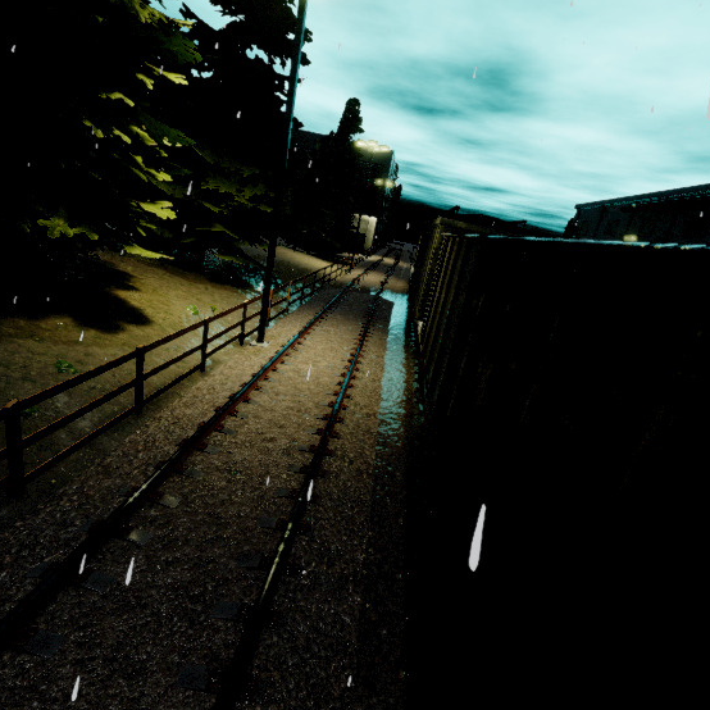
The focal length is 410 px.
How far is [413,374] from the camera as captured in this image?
511 inches

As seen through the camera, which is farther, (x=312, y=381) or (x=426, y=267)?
(x=426, y=267)

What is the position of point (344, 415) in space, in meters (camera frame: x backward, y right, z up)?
(-9.28, -0.24, -1.39)

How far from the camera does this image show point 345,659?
419 centimetres

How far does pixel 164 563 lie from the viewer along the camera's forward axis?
485cm

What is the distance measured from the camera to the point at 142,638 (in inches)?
158

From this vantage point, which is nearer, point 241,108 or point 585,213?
point 241,108

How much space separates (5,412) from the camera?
5.10 metres

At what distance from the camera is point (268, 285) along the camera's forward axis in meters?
12.5

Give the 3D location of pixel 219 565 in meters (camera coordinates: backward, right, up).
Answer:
(-4.94, -1.61, -2.54)

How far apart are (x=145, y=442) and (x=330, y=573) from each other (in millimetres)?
3992

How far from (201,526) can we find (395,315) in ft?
56.8

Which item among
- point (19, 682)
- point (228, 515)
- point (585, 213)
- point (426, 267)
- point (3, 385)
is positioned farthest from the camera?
point (585, 213)

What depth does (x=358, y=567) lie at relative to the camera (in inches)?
212

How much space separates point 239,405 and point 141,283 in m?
7.76

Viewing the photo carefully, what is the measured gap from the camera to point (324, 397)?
10.0m

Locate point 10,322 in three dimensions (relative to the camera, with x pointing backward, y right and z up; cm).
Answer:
(-877, -702, 65)

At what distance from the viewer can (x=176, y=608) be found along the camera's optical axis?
4356 mm

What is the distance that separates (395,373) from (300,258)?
22.9 m

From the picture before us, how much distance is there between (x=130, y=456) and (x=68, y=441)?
0.95 metres

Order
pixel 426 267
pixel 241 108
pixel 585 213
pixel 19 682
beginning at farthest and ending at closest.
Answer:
1. pixel 585 213
2. pixel 241 108
3. pixel 426 267
4. pixel 19 682

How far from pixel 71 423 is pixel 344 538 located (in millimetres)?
4857

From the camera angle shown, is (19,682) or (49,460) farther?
(49,460)
